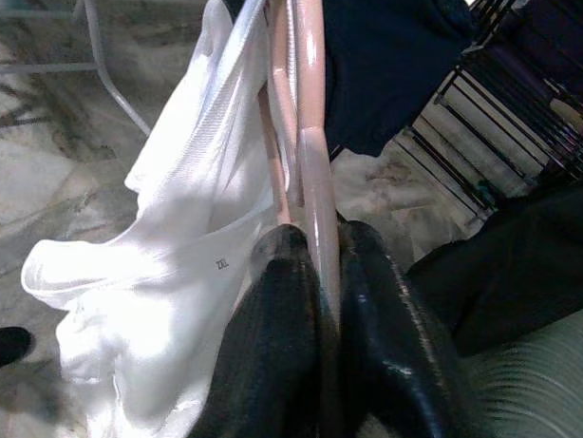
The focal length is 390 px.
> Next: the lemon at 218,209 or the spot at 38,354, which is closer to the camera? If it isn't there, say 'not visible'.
not visible
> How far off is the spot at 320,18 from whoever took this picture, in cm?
9.1 centimeters
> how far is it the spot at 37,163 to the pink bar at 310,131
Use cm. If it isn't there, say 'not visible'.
101.8 centimeters
